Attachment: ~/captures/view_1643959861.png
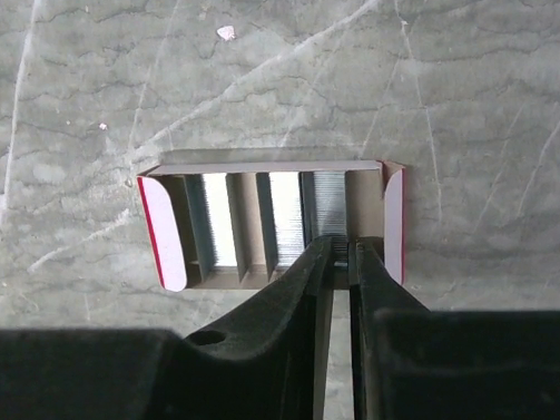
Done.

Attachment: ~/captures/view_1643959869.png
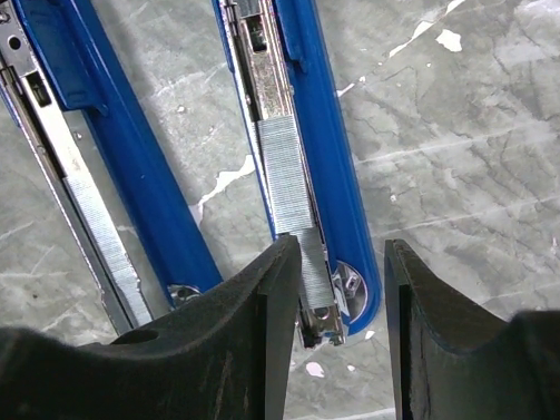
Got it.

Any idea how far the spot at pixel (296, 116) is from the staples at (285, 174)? I'd say 0.02 metres.
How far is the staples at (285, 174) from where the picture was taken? I'd estimate 0.16 metres.
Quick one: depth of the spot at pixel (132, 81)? The camera is 0.19 metres from the spot at pixel (132, 81).
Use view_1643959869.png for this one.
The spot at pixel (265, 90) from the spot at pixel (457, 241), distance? ~0.09 metres
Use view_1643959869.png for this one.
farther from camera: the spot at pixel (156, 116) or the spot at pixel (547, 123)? It would be the spot at pixel (156, 116).
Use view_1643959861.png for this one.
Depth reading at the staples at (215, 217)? The depth is 0.15 metres.
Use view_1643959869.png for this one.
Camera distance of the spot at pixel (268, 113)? About 0.15 metres.
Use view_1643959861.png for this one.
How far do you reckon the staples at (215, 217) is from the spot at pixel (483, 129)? 0.08 metres or so.
